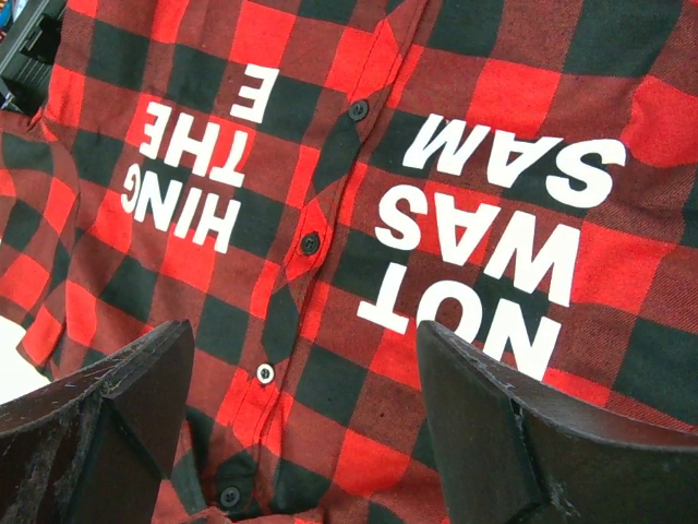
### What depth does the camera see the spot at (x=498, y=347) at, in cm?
The spot at (x=498, y=347) sits about 25.1 centimeters away.

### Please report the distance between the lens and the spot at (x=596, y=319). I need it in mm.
It's 230 millimeters away.

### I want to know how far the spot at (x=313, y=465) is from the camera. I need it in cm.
Close to 28.3 centimeters.

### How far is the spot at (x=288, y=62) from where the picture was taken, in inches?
I'd say 11.7 inches.

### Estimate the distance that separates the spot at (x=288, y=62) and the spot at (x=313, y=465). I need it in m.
0.250 meters

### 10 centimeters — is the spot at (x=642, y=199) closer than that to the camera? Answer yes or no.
No.

